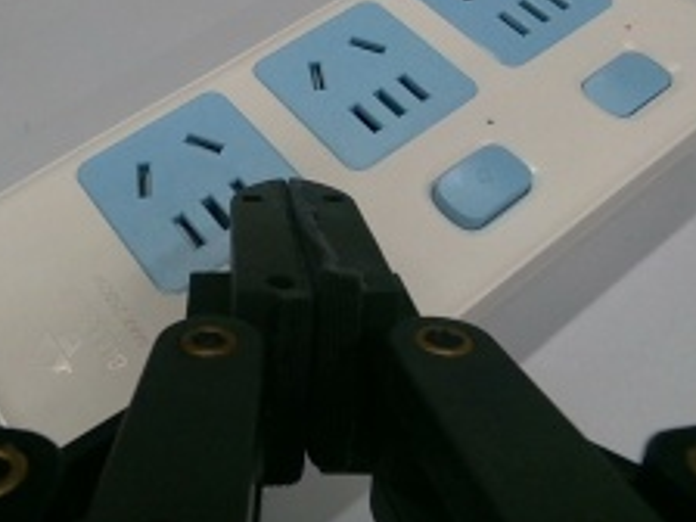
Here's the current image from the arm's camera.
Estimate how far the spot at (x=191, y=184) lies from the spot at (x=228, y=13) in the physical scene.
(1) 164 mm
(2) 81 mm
2
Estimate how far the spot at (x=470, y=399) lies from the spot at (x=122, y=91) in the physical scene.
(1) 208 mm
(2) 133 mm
2
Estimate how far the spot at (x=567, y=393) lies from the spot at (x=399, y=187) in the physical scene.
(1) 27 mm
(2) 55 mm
2
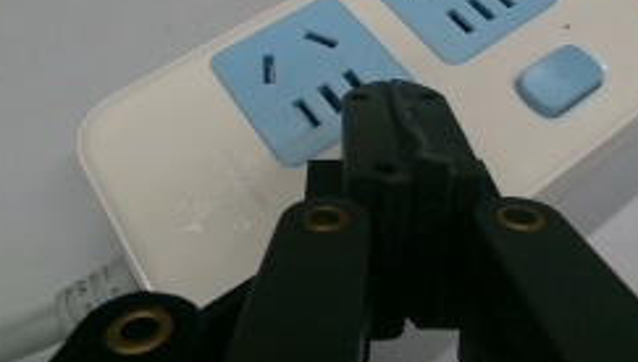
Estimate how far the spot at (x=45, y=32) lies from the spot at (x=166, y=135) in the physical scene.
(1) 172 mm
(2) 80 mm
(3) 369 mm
2
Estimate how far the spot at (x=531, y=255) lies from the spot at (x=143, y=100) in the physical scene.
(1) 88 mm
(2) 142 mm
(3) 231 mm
1
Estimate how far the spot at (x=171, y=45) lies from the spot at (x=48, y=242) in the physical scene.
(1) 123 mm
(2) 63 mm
2
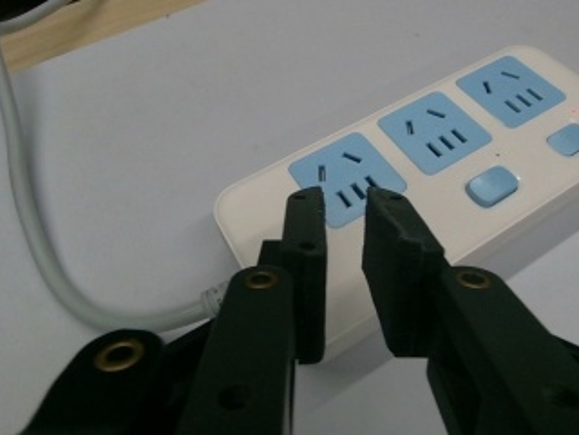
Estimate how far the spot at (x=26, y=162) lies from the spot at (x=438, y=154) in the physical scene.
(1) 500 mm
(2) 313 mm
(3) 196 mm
3
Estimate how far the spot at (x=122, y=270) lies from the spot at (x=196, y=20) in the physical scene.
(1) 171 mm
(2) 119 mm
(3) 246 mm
1
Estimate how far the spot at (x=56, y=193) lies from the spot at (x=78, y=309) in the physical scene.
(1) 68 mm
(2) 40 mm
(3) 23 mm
1
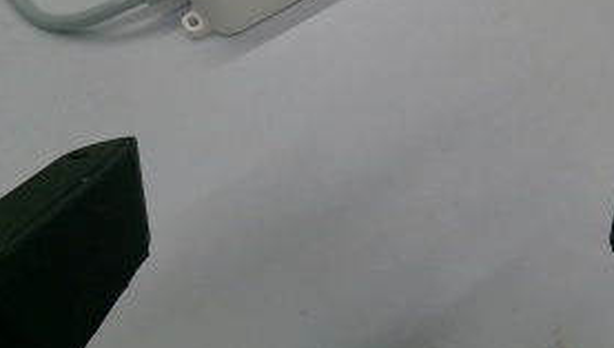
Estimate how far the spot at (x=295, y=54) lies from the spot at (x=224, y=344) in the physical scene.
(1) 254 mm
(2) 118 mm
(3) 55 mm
2
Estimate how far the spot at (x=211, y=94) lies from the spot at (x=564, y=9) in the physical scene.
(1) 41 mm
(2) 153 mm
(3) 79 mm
2
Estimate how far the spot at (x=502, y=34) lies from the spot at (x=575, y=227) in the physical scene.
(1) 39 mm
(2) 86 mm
2
